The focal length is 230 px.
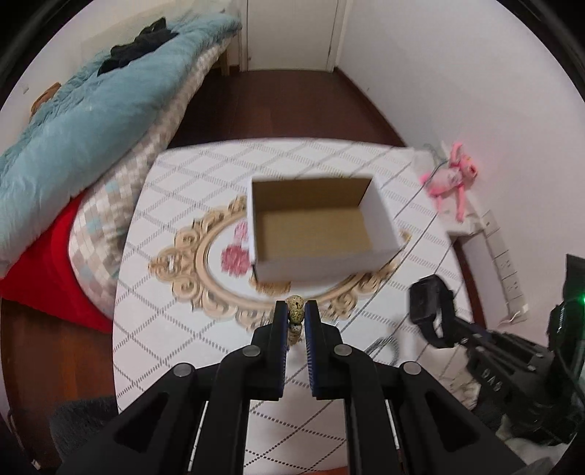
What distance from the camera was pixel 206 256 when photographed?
11.64 inches

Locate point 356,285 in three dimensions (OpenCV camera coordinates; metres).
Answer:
(0.084, 0.050, 0.295)

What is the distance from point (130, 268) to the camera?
27.3 centimetres

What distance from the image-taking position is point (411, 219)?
0.358 m

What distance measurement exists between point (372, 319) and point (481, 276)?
0.761 metres

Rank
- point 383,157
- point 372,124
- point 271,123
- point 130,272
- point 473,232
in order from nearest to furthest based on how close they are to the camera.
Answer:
1. point 130,272
2. point 383,157
3. point 473,232
4. point 271,123
5. point 372,124

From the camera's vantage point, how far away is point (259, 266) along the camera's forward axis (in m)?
0.232

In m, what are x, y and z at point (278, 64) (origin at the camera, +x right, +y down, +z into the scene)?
(-0.156, -1.761, 1.618)

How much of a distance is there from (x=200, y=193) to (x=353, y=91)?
5.920 feet

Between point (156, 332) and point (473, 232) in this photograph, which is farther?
point (473, 232)

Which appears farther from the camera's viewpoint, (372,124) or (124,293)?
(372,124)

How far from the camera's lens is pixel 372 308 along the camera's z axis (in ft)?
0.922

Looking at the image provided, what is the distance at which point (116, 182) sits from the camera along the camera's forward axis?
0.324 m

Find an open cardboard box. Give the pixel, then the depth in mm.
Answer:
(314, 228), 327 mm

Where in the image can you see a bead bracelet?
(294, 311)

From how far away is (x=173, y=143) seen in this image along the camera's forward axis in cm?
104.4

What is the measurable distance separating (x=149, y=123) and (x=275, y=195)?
407mm

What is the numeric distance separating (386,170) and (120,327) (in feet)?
1.775

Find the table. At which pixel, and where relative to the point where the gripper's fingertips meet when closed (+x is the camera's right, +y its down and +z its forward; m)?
(172, 329), offset (-0.156, 0.069, 0.114)

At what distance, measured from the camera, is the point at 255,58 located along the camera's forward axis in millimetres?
1512
